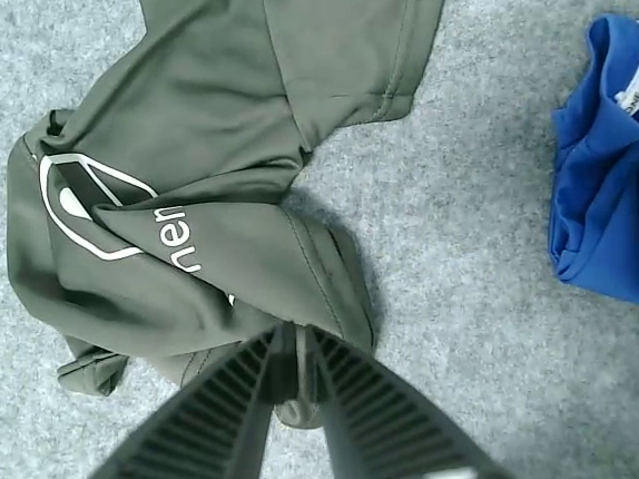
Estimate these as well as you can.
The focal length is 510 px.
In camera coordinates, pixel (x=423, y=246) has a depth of 22.2 cm.
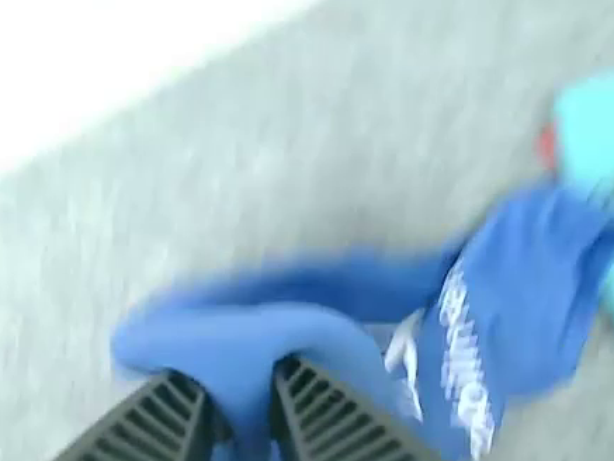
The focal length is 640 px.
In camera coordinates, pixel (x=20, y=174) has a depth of 37.8 cm.
